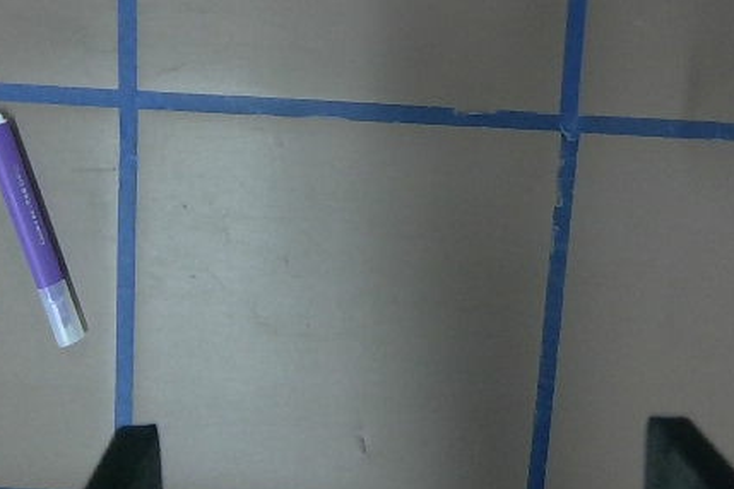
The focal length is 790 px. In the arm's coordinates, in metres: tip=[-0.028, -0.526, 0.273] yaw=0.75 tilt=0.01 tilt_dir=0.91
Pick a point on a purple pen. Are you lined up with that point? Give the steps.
Purple pen: pixel (7, 158)
Where the gripper would land: (358, 200)
Offset right in the picture ~ -0.188 m
Offset up in the picture ~ 0.029 m
Picture right, in the arm's axes = (cos(yaw), sin(yaw)) = (cos(0.75), sin(0.75)) = (0.732, 0.682)
Picture up, in the arm's axes = (-sin(yaw), cos(yaw)) = (-0.682, 0.732)
Move = offset right * picture right + offset up * picture up = -0.188 * (0.732, 0.682) + 0.029 * (-0.682, 0.732) = (-0.157, -0.107) m
Target = tip + move = (-0.028, -0.526) + (-0.157, -0.107) = (-0.185, -0.633) m
Distance to move = sqrt((-0.157)**2 + (-0.107)**2) = 0.190 m
Lined up (within 0.02 m)? 0.190 >= 0.02, so no
